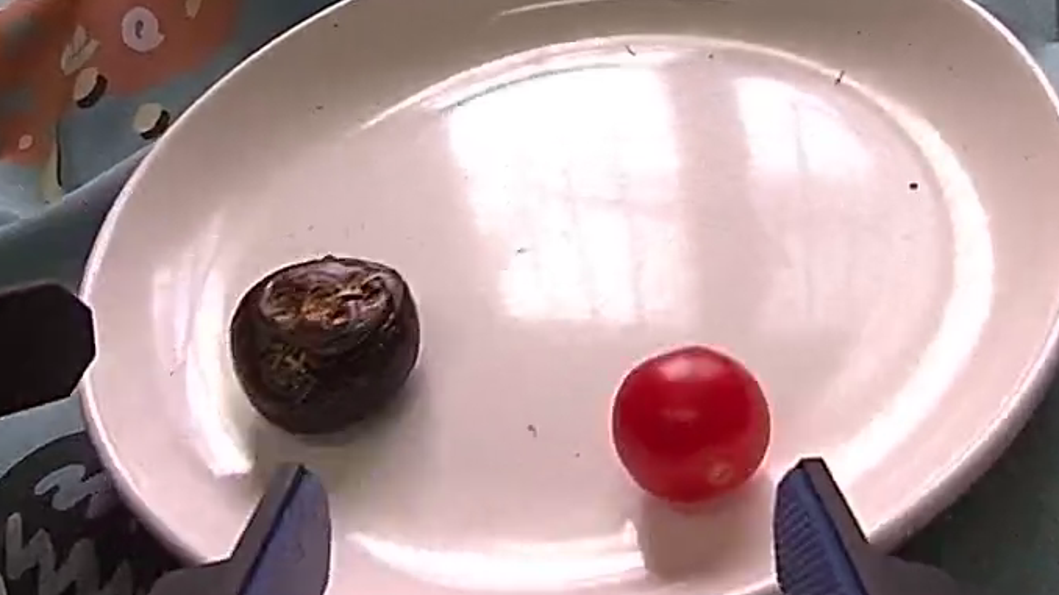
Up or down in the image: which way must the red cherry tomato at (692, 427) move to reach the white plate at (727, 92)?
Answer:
up
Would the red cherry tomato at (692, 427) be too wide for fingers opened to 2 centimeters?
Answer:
yes
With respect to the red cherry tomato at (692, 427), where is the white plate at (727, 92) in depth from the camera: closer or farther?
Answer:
farther
